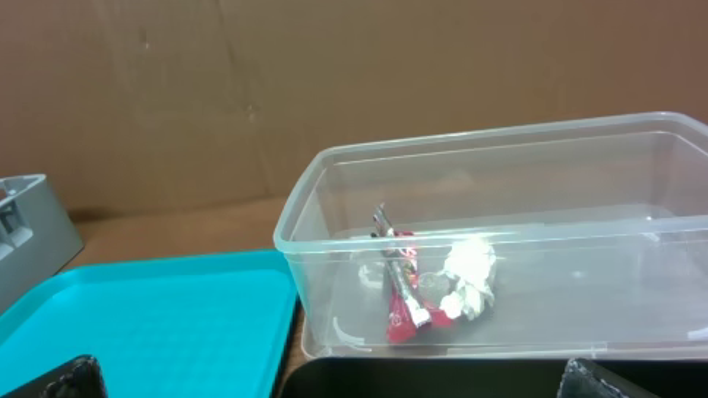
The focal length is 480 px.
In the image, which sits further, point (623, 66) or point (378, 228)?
point (623, 66)

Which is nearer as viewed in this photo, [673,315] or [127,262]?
[673,315]

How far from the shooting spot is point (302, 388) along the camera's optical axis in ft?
0.958

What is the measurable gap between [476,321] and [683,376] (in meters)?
0.116

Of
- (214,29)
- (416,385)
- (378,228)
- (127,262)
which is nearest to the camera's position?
(416,385)

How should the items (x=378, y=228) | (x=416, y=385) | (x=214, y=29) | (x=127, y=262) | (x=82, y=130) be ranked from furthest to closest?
1. (x=82, y=130)
2. (x=214, y=29)
3. (x=127, y=262)
4. (x=378, y=228)
5. (x=416, y=385)

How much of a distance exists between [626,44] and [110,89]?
2.042 ft

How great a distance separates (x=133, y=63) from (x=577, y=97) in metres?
0.541

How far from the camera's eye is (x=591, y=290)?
0.302 m

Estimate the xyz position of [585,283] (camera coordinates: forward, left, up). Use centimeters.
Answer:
(29.8, -14.3, -5.2)

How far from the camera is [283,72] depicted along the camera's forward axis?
57.6 cm

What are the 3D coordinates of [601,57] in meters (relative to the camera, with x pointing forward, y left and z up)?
(0.564, -0.286, 0.163)

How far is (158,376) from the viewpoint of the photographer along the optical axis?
0.359 meters

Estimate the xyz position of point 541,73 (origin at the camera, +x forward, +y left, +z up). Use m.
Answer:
(0.574, -0.221, 0.147)

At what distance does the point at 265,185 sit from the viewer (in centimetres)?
64.6

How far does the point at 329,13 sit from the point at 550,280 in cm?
38.9

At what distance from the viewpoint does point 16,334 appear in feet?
1.439

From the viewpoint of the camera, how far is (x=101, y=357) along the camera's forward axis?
38.9 cm

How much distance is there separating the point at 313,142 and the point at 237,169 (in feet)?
0.364

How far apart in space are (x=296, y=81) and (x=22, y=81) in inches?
13.99

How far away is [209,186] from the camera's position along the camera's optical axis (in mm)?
648

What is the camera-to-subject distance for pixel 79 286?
502 millimetres

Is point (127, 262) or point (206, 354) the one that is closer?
point (206, 354)
